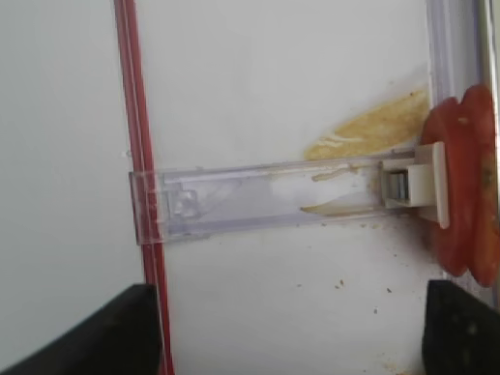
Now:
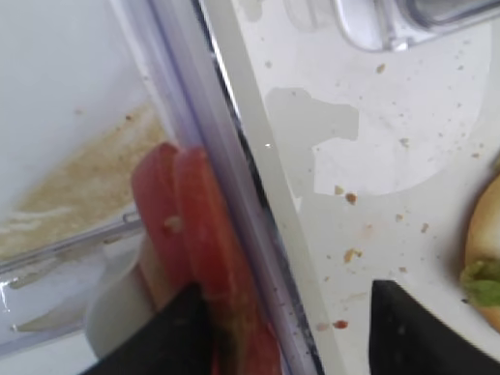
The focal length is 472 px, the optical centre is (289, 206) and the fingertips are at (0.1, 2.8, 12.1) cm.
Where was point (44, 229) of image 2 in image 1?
[342, 149]
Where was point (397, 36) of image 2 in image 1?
out of view
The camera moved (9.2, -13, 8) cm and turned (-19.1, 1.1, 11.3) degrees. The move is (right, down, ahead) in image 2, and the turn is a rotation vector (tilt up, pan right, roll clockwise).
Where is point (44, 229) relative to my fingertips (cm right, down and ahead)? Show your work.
Match in image 1: (342, 149)
Lens distortion: small
Without the rotation = (342, 149) rotated by (19.1, -1.1, -11.3) degrees = (308, -33)
Parallax in x = 308 - 44 = 264 px
Pixels from centre = 308 - 289 = 19 px
Depth = (focal length * move right - pixels from centre * move ahead) / parallax = (472 * 9.2 - 19 * 8) / 264 = (4342.4 - 152) / 264 = 4190.4 / 264 = 15.9 cm
Right of the camera ≈ -8.1 cm
Down from the camera ≈ 0.8 cm
From the fingertips = (right, down, depth) - fingertips = (-8.1, 0.8, 15.9) - (0.1, 2.8, 12.1) = (-8.2, -2.0, 3.8) cm
Between the fingers? no
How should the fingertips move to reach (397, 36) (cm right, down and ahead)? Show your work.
Match in image 1: out of view, so can't triangulate
Depth ≈ 10.5 cm
Right of the camera = (x - centre x) * depth / focal length = (397 - 289) * 10.5 / 472 = 2.4 cm
Down from the camera = (y - centre y) * depth / focal length = (36 - 206) * 10.5 / 472 = -3.8 cm
From the fingertips = (right, down, depth) - fingertips = (2.4, -3.8, 10.5) - (0.1, 2.8, 12.1) = (2.3, -6.6, -1.6) cm
Between the fingers? no
